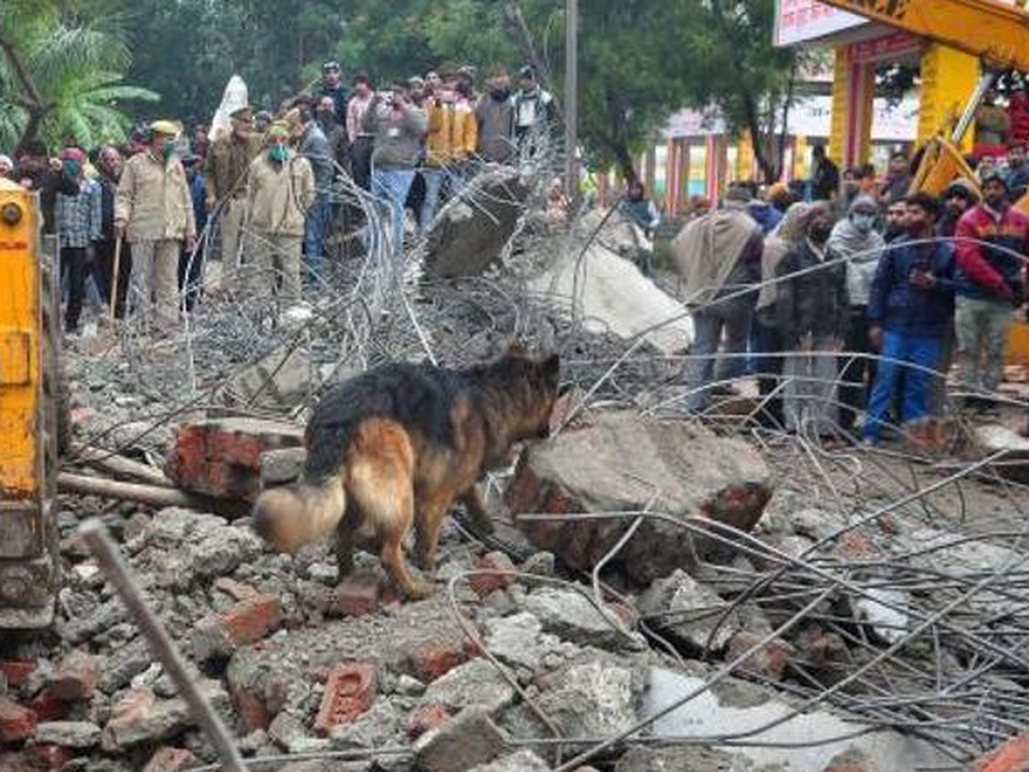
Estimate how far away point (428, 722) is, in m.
4.57
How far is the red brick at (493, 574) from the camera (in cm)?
578.3
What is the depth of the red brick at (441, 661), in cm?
498.4
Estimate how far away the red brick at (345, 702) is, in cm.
479.7
